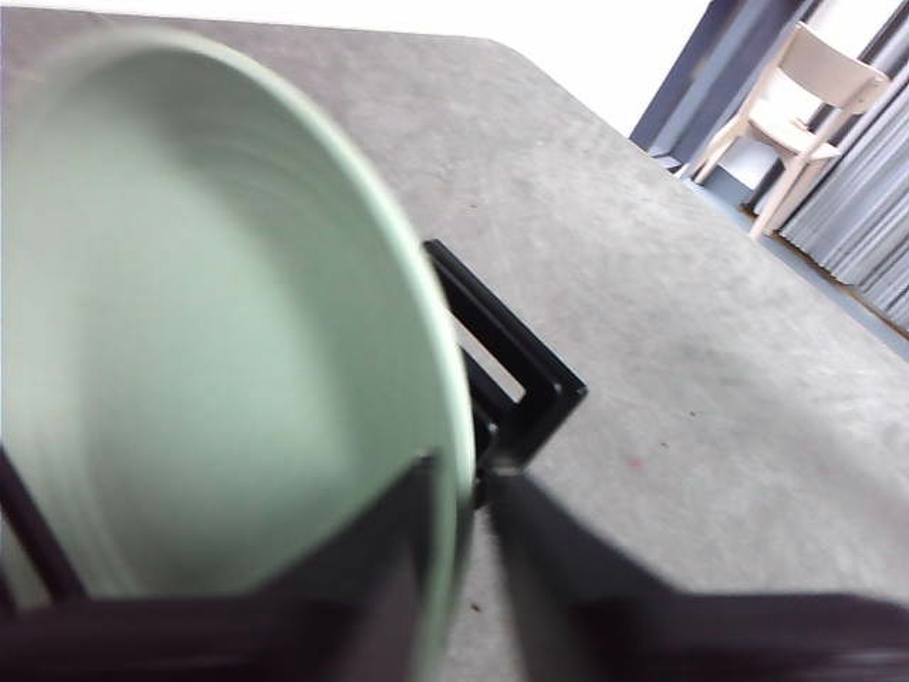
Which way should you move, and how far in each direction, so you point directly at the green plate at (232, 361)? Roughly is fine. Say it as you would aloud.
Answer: Left: two inches and up: one inch
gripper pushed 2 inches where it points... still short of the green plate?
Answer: No
